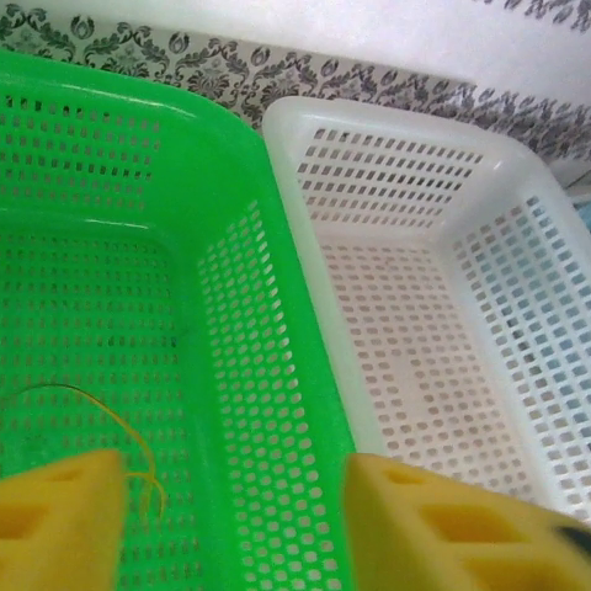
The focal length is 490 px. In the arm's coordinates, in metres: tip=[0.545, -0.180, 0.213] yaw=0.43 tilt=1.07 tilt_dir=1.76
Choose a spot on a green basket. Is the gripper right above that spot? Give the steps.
Green basket: at (67, 224)
Spot straight below the gripper: (86, 553)
Gap right in the picture ~ -0.044 m
Gap up in the picture ~ 0.187 m
Picture right, in the arm's axes = (cos(yaw), sin(yaw)) = (cos(0.43), sin(0.43)) = (0.909, 0.417)
Picture up, in the arm's axes = (-sin(yaw), cos(yaw)) = (-0.417, 0.909)
Move = gap right * picture right + gap up * picture up = -0.044 * (0.909, 0.417) + 0.187 * (-0.417, 0.909) = (-0.118, 0.152) m
Target = tip + move = (0.545, -0.180) + (-0.118, 0.152) = (0.427, -0.028) m
Length of the move = sqrt((-0.118)**2 + 0.152**2) = 0.192 m
Lined up (within 0.02 m)? 0.192 >= 0.02, so no
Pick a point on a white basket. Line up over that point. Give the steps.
White basket: at (485, 307)
Spot straight below the gripper: (86, 553)
Gap right in the picture ~ 0.299 m
Gap up in the picture ~ 0.195 m
Picture right, in the arm's axes = (cos(yaw), sin(yaw)) = (cos(0.43), sin(0.43)) = (0.909, 0.417)
Picture up, in the arm's axes = (-sin(yaw), cos(yaw)) = (-0.417, 0.909)
Move = gap right * picture right + gap up * picture up = 0.299 * (0.909, 0.417) + 0.195 * (-0.417, 0.909) = (0.190, 0.302) m
Target = tip + move = (0.545, -0.180) + (0.190, 0.302) = (0.735, 0.122) m
Length of the move = sqrt(0.190**2 + 0.302**2) = 0.357 m
Lined up before the move (within 0.02 m)? 0.357 >= 0.02, so no
